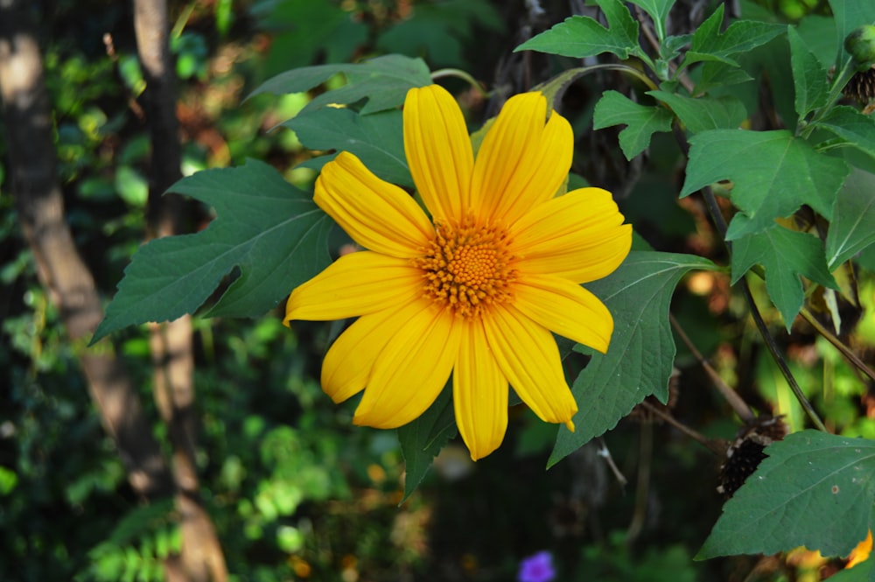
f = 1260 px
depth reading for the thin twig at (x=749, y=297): 44.8 cm
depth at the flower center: 43.0 cm
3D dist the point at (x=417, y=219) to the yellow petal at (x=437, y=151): 2.4 cm
